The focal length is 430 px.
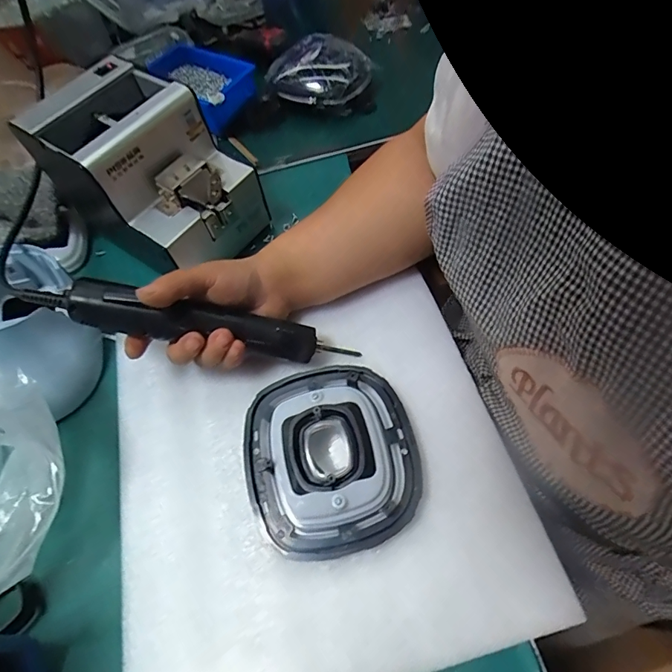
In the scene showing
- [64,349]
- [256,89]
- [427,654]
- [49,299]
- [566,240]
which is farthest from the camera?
[256,89]

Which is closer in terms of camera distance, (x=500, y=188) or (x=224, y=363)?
(x=500, y=188)

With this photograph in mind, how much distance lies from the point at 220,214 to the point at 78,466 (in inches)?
10.34

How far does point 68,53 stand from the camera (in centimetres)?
60.7

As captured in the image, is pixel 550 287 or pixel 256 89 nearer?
pixel 550 287

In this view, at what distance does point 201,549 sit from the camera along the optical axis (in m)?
0.33

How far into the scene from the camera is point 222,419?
375mm

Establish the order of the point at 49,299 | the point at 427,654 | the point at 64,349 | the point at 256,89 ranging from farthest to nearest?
the point at 256,89
the point at 64,349
the point at 49,299
the point at 427,654

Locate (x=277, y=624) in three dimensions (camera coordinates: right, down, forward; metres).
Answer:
(-0.040, 0.197, 0.292)

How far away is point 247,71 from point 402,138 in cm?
27.8

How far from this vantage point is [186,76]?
0.60 m

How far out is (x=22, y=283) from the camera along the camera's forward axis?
0.43m

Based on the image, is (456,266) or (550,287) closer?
(550,287)

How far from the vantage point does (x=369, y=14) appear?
2.292 ft

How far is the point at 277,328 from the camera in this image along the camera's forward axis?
1.189ft

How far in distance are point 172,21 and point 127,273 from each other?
45.5 cm

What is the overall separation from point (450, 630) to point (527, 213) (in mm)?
277

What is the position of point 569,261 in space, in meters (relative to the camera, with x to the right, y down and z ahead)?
(0.135, -0.043, 0.248)

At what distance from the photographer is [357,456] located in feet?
1.05

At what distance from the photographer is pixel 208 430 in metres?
0.37

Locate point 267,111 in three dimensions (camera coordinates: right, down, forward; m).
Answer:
(-0.092, -0.305, 0.581)

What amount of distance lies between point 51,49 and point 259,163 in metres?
0.31

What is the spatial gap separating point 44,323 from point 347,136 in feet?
1.36
